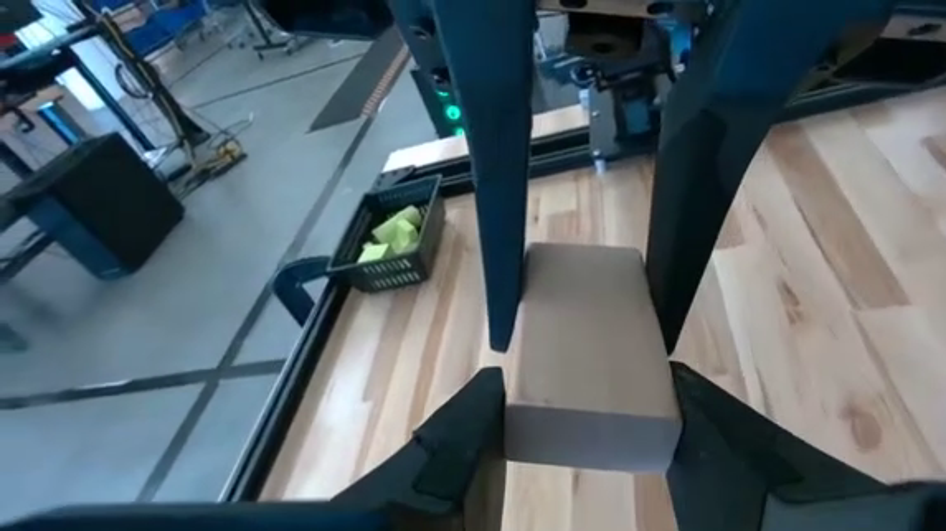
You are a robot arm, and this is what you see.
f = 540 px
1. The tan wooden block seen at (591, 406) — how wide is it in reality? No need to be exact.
3 centimetres
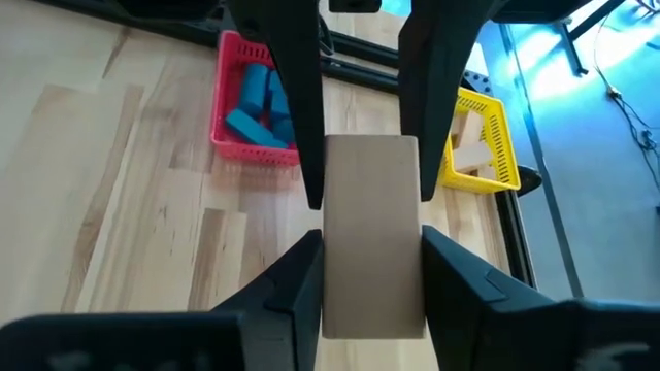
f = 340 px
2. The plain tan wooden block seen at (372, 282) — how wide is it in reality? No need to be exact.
3 centimetres
